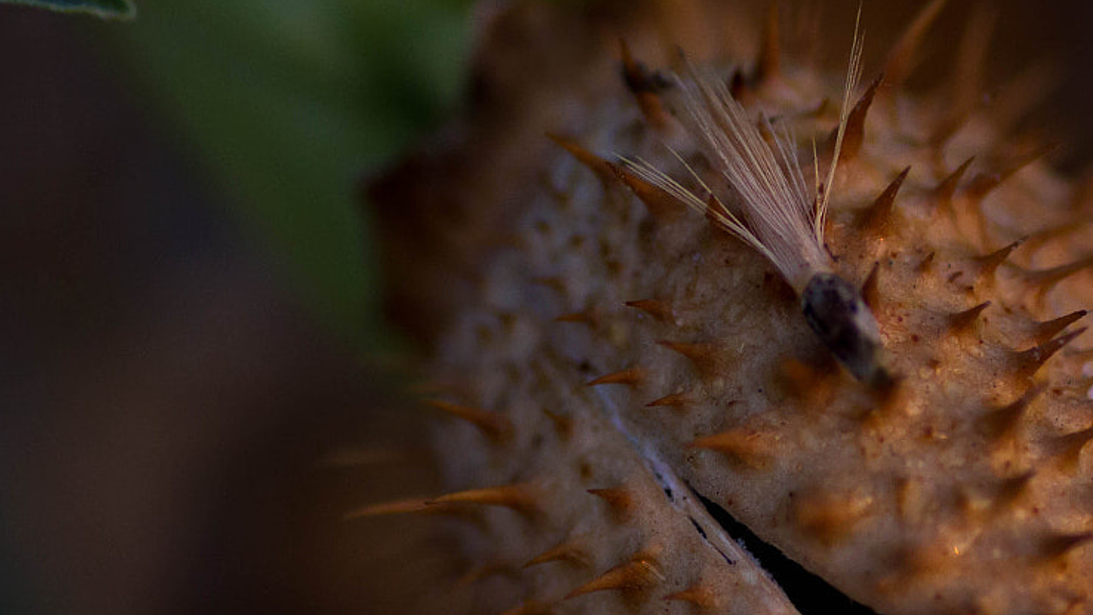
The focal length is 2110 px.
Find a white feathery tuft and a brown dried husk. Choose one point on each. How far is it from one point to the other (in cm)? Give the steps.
White feathery tuft: at (776, 203), depth: about 8.1 cm
Brown dried husk: at (827, 461), depth: about 7.8 cm
Difference across the image: about 1.0 cm
Depth difference = 8.1 - 7.8 = 0.3 cm
Straight-line distance = sqrt(difference across the image^2 + depth difference^2) = sqrt(1.0^2 + 0.3^2) = 1.0 cm
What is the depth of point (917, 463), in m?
0.077
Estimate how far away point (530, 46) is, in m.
0.104
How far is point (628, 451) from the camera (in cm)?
8.3
